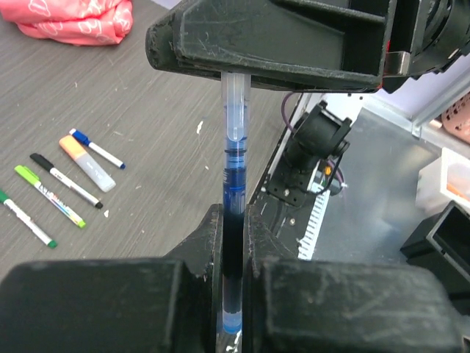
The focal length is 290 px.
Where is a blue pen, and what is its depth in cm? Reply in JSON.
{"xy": [78, 135], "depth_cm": 48.0}
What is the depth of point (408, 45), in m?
0.109
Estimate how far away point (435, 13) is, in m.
0.149
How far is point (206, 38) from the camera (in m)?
0.078
